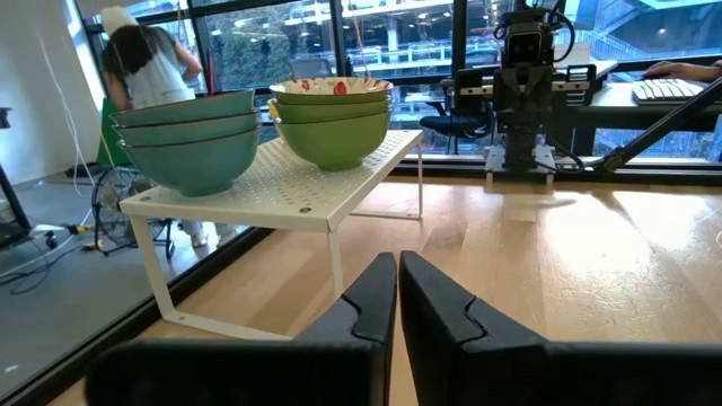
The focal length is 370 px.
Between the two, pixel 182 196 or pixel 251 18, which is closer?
pixel 182 196

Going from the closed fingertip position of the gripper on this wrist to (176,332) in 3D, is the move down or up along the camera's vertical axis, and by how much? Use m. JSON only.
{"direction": "down", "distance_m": 0.114}

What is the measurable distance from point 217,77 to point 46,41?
77.65 inches

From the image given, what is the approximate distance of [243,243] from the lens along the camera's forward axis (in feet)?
1.796

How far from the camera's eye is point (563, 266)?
433 millimetres

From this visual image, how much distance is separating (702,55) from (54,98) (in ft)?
19.151

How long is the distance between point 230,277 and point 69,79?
5.022 metres

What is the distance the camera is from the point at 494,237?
517mm

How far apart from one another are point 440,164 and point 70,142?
16.199 feet

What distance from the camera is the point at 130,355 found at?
0.113 ft

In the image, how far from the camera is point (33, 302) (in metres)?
2.071

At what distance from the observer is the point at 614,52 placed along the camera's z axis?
2545 millimetres

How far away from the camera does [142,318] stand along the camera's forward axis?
388mm

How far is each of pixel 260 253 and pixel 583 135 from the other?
36.09 inches

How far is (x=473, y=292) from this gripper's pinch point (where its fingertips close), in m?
0.315

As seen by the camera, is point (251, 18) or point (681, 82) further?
point (251, 18)

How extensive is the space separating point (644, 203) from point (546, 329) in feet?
1.318

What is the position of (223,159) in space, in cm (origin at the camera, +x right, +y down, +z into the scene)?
(-11.9, -4.0, 31.0)

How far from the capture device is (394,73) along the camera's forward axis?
3097mm

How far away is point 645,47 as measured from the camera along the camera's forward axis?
246.3 centimetres

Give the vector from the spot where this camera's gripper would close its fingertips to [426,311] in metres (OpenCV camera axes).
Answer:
(0.003, 0.002, -0.036)

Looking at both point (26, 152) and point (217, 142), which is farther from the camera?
point (26, 152)

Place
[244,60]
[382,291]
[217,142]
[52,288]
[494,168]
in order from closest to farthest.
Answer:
[382,291] < [217,142] < [494,168] < [52,288] < [244,60]

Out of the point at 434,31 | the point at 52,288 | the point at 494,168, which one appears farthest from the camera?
the point at 434,31

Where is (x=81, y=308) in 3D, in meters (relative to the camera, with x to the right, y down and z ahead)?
(-1.553, 0.561, 1.985)

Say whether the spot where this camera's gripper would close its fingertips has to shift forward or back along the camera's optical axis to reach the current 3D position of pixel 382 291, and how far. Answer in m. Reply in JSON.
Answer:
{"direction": "back", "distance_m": 0.032}

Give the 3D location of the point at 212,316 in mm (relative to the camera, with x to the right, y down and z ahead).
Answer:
(-169, 122, 405)
